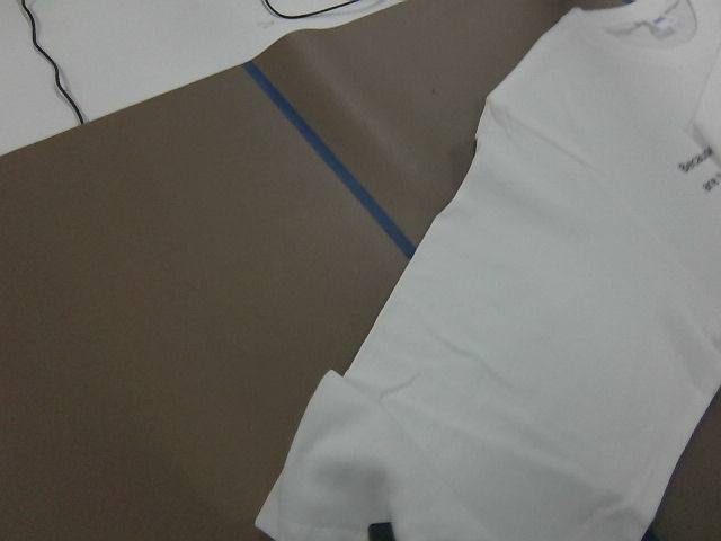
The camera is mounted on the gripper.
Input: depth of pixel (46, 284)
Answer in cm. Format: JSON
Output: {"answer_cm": 34}
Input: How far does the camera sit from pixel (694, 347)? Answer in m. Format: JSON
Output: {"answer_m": 0.35}
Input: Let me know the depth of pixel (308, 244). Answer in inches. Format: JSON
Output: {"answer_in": 14}
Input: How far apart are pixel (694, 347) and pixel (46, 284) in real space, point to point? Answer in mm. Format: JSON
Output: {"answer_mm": 427}
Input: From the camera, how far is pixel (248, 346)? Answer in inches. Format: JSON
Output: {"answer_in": 13}
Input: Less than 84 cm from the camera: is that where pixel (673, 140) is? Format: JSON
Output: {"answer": true}
